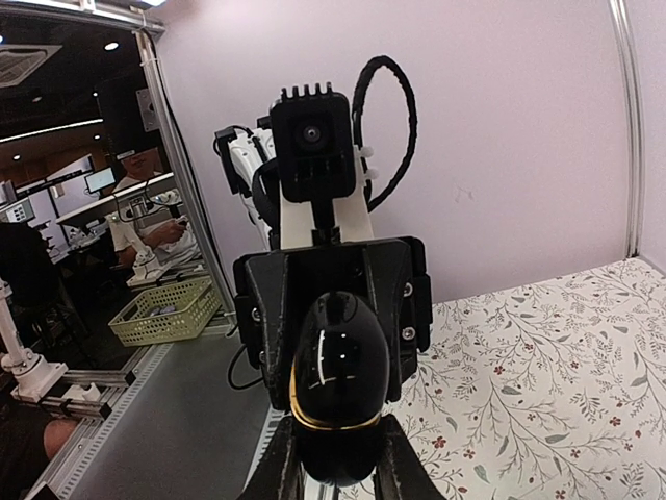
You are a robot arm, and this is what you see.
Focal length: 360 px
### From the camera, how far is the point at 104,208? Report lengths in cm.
80.9 cm.

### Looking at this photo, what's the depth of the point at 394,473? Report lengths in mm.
64 mm.

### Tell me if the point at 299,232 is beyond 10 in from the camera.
No.

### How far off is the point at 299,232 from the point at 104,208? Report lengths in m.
0.864 m.

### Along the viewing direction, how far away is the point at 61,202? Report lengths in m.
3.092 m.

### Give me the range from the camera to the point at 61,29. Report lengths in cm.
219.4 cm.

